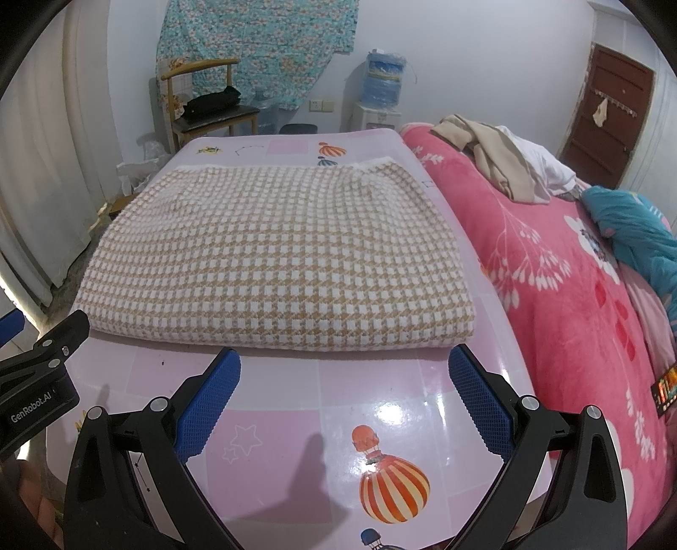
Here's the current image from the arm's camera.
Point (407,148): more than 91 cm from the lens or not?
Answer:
no
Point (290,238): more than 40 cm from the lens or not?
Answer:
no
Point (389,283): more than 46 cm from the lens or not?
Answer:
no
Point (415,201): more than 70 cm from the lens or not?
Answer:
no
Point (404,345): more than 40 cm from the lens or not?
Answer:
no
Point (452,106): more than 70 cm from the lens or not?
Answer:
yes
